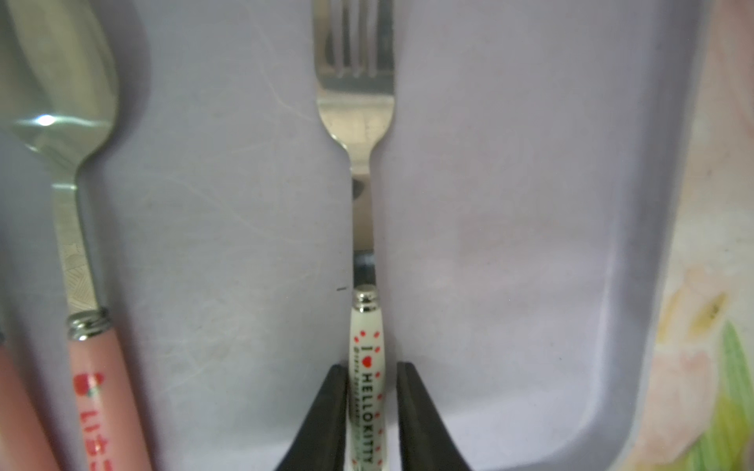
| forward gap from the gripper tips along the tool axis to the tray at (x=509, y=204) | 2.2 cm |
| side shift to align with the white-handled fork at (x=363, y=228) | Left: 0.3 cm |
| the white-handled fork at (x=363, y=228) distance along gripper axis | 1.2 cm |
| gripper lateral delta to the tray at (x=509, y=204) | Right: 4.7 cm |
| Gripper-view vertical move to the white-handled fork at (x=363, y=228) | Up |
